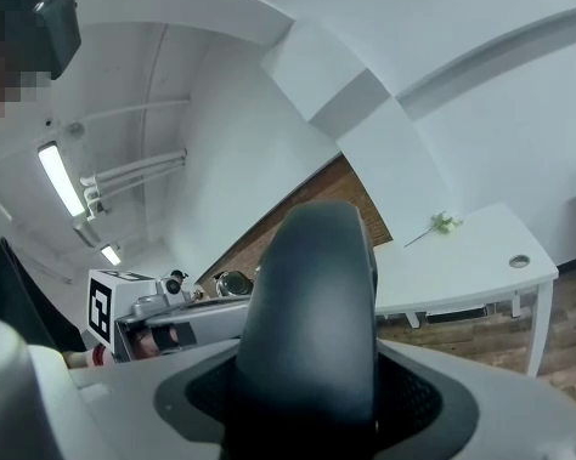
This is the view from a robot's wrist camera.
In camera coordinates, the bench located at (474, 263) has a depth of 417mm.
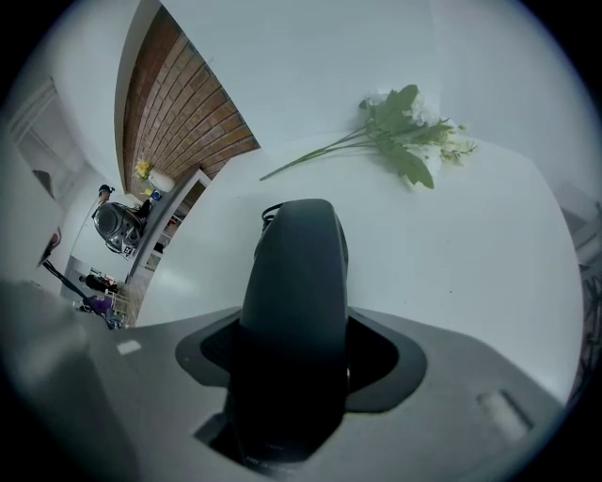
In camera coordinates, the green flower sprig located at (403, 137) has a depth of 115mm.
